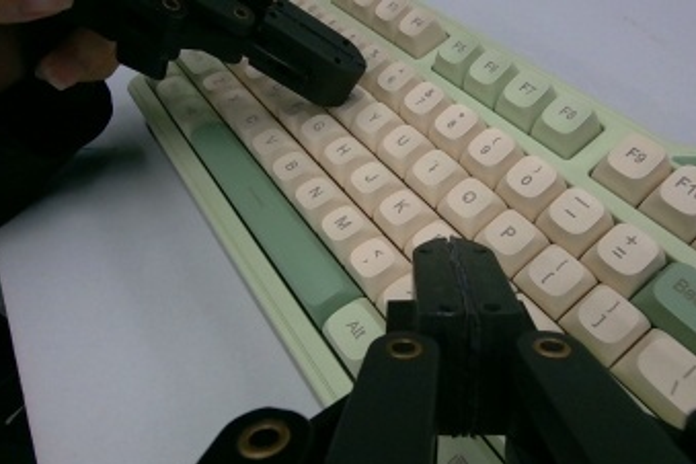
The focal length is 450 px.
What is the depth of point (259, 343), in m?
0.169
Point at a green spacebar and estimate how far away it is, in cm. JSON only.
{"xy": [321, 284], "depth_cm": 14.7}
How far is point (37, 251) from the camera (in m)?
0.214
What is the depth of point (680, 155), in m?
0.147
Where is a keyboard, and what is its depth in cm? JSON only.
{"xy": [668, 251], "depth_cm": 13.1}
